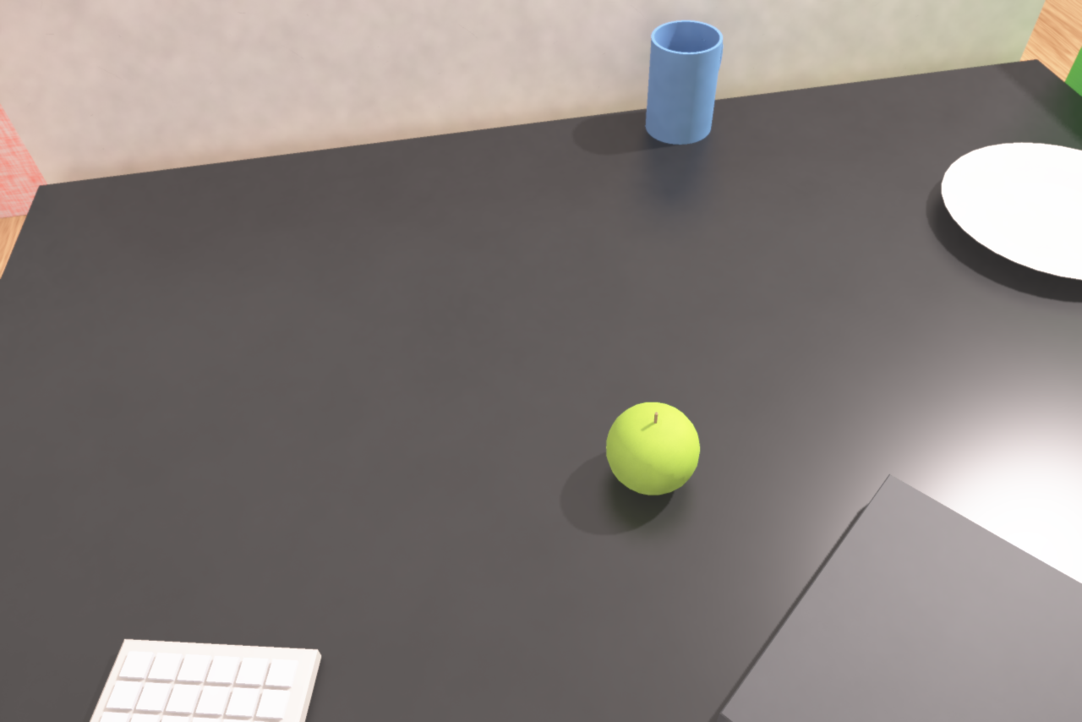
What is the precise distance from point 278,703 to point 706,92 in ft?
2.324

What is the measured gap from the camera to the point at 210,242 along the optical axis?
2.714 ft

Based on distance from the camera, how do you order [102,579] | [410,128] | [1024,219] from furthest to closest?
[410,128], [1024,219], [102,579]

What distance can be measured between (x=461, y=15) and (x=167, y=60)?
317 mm

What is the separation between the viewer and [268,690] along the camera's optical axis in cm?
50.3

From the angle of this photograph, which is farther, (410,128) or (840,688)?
(410,128)

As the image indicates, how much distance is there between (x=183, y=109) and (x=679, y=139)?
0.557 metres

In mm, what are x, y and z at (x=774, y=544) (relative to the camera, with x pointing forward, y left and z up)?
(576, -165, -130)

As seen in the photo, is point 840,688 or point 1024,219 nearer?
point 840,688

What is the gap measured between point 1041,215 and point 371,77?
2.351 ft

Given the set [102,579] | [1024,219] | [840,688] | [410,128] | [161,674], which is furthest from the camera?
[410,128]

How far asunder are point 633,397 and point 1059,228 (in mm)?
467

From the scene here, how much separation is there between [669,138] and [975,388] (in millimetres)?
422

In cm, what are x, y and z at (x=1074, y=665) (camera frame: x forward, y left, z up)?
(48.4, -31.7, -18.1)

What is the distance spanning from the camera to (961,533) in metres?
0.545

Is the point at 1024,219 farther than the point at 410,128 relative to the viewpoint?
No

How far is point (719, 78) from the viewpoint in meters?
0.998

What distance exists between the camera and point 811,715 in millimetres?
470

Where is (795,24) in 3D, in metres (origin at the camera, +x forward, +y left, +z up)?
(0.962, -0.301, 0.398)

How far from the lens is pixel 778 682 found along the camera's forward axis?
0.484 m

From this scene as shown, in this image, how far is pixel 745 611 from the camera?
21.40 inches

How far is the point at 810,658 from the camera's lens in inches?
19.40

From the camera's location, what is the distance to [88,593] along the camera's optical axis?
57.1cm
